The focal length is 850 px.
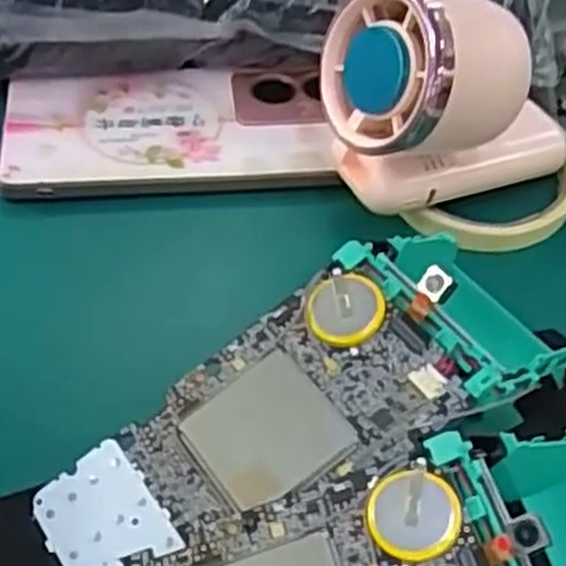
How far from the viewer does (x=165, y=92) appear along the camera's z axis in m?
0.39

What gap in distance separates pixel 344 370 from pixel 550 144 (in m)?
0.18

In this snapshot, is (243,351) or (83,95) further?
(83,95)

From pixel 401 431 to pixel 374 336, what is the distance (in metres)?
0.03

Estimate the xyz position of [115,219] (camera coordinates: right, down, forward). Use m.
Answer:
(-0.072, -0.027, 0.367)

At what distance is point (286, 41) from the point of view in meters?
0.39

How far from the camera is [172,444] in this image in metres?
0.26

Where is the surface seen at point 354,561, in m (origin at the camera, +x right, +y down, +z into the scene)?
(0.019, 0.074, 0.224)

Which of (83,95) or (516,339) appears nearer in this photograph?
(516,339)

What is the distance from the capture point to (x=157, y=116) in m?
0.38

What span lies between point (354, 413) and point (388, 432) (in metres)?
0.01

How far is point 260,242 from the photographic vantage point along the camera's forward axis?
380 millimetres

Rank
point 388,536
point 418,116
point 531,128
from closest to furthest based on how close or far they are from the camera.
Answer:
1. point 388,536
2. point 418,116
3. point 531,128

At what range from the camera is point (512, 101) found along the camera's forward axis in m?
0.32

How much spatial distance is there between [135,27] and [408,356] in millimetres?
197

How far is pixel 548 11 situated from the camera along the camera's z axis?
0.40 metres

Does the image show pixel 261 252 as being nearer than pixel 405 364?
No

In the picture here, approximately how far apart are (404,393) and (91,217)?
17.5 centimetres

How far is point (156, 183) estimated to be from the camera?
0.36 metres

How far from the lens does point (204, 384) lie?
26.7 cm

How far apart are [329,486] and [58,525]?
85 mm

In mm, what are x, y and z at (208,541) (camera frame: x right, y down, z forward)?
(-21, 73, 236)

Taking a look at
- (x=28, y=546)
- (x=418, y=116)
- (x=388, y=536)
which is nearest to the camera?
(x=388, y=536)
